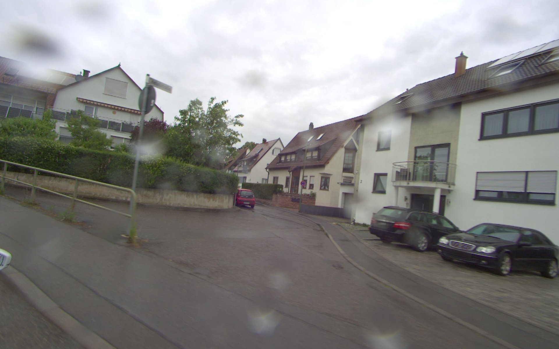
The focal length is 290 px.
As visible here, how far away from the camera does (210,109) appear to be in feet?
59.1

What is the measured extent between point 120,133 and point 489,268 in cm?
2959

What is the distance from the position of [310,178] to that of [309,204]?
3043mm

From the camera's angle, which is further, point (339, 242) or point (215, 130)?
point (215, 130)

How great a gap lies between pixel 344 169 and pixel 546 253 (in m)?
25.1

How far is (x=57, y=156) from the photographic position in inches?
460

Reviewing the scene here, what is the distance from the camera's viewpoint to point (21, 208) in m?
7.21

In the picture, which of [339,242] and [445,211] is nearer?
[339,242]

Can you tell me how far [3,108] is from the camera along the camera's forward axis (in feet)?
87.0

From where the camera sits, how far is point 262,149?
172 feet

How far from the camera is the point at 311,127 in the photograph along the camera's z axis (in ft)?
133

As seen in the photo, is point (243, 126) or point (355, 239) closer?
point (355, 239)

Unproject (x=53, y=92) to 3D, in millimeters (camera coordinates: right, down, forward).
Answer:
(-22465, -8533, 28414)

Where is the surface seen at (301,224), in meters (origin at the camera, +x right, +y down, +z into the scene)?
(1.26, 2.46, 17.27)

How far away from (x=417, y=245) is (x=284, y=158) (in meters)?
28.4

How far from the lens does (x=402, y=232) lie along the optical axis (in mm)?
10116

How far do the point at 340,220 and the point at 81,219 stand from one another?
61.0 ft

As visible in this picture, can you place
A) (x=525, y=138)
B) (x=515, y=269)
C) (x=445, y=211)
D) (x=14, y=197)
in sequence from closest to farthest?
(x=515, y=269)
(x=14, y=197)
(x=525, y=138)
(x=445, y=211)

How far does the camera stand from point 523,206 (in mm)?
11793

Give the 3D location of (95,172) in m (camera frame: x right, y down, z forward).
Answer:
(-8.12, -0.42, 12.63)

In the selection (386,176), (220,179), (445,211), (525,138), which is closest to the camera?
(525,138)

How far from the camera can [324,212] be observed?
83.4 feet

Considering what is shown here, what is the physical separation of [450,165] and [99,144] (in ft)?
68.7
